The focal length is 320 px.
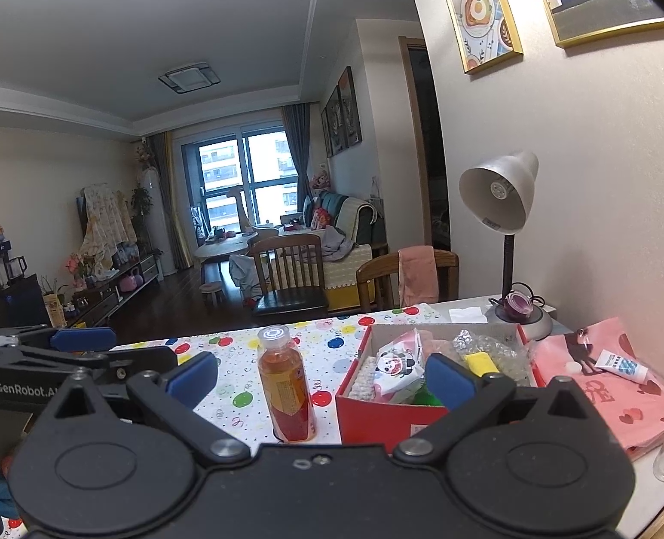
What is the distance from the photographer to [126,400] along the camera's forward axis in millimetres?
71

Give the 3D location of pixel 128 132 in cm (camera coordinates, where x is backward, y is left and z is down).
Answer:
(-366.0, 293.4, -203.7)

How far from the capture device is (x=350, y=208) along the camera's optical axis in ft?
7.98

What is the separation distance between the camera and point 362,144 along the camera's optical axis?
2511 millimetres

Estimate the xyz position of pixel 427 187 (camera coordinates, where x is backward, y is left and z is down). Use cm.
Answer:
(-224.6, -70.5, -60.9)

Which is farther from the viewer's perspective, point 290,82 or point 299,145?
point 299,145

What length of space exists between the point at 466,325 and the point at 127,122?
5043mm

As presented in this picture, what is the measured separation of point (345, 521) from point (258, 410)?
54.4 centimetres

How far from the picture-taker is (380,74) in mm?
1981

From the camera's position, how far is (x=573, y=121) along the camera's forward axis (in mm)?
511

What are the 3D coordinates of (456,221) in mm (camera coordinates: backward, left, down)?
(-1231, -509, -199)

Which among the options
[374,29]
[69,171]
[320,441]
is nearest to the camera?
[320,441]

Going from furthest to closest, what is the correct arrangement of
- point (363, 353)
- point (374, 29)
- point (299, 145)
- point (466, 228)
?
point (299, 145) > point (374, 29) > point (466, 228) > point (363, 353)

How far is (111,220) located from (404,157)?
3.54 meters

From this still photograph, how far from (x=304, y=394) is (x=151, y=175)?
16.363 ft

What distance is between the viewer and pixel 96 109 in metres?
2.78

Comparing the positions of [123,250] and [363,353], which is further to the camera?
[123,250]

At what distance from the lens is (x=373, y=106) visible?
205.2cm

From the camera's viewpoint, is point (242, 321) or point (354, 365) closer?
point (354, 365)

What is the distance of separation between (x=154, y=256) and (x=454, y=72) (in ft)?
14.88

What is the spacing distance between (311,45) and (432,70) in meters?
1.77

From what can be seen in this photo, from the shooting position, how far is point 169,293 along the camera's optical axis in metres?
3.78

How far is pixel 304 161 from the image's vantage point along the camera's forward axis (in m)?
4.82
